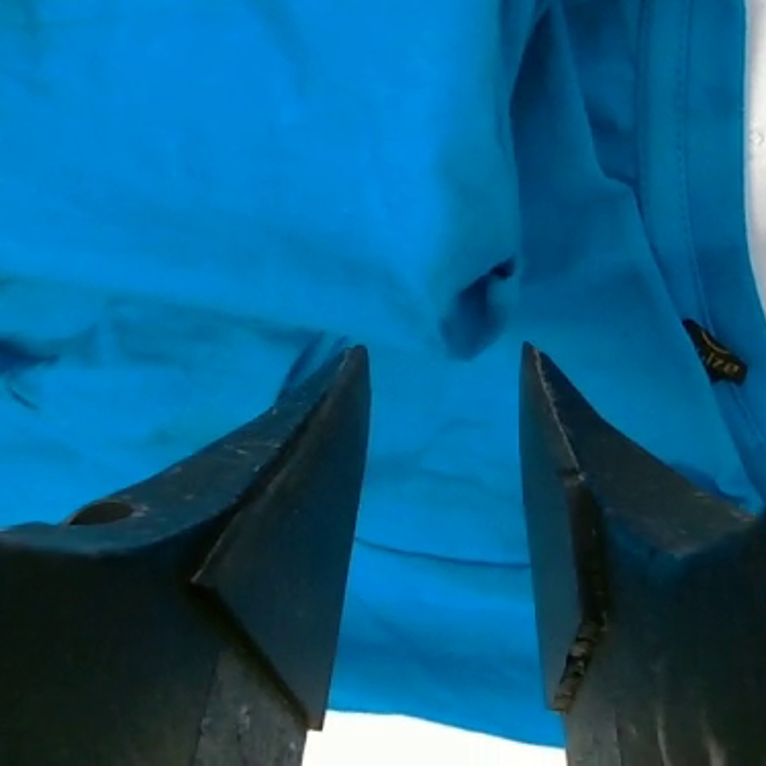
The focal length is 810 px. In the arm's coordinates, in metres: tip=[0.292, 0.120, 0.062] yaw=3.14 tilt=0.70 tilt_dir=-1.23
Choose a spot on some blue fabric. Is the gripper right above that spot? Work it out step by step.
Blue fabric: pixel (383, 76)
Spot straight below the gripper: (470, 340)
Error right in the picture ≈ -0.020 m
Error up in the picture ≈ 0.054 m
Picture right, in the arm's axes = (cos(yaw), sin(yaw)) = (cos(3.14), sin(3.14)) = (-1.000, 0.002)
Picture up, in the arm's axes = (-sin(yaw), cos(yaw)) = (-0.002, -1.000)
Move = error right · picture right + error up · picture up = -0.020 · (-1.000, 0.002) + 0.054 · (-0.002, -1.000) = (0.020, -0.054) m
Target = tip + move = (0.292, 0.120) + (0.020, -0.054) = (0.312, 0.066) m
Length of the move = √(0.020² + (-0.054)²) = 0.058 m
Lined up (within 0.02 m)? 0.058 ≥ 0.02, so no
